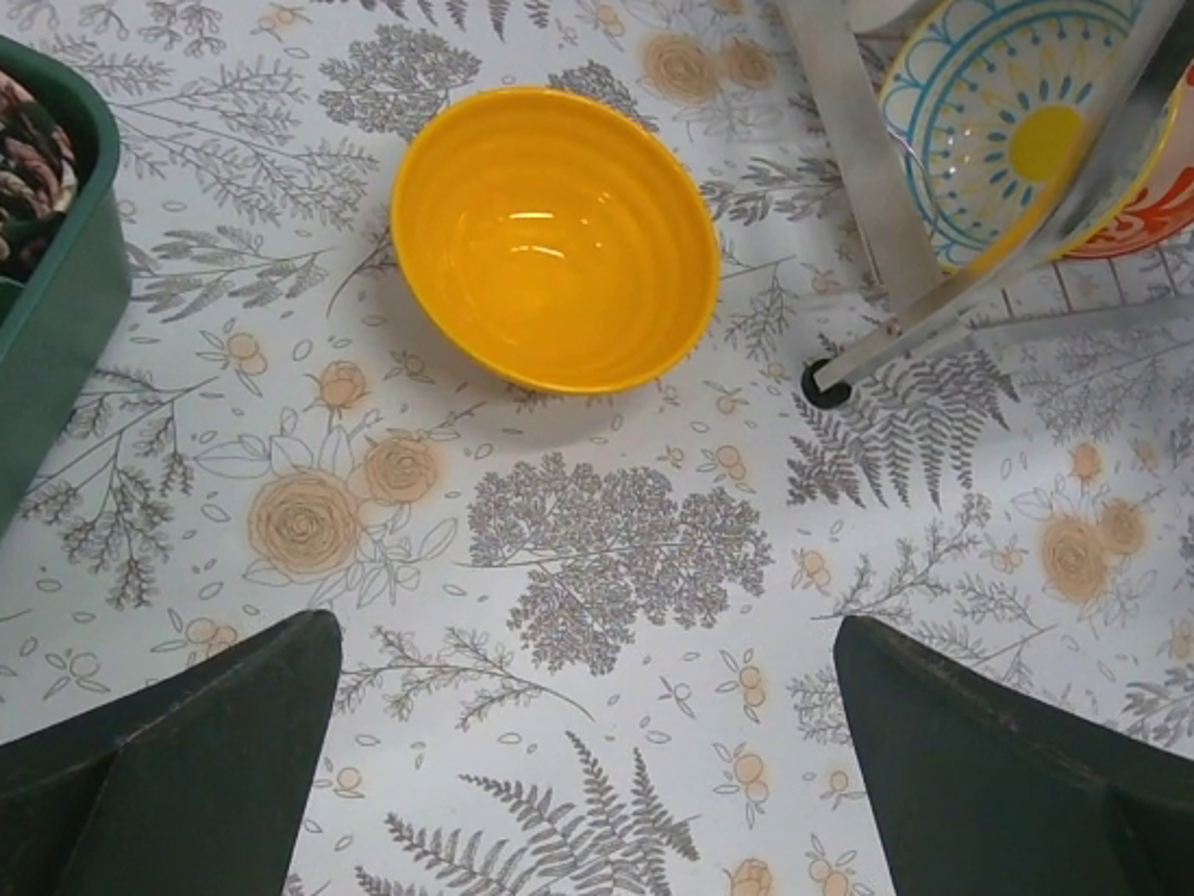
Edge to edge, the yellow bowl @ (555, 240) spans 5 inches.
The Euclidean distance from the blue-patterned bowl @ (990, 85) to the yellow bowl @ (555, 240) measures 8 inches.
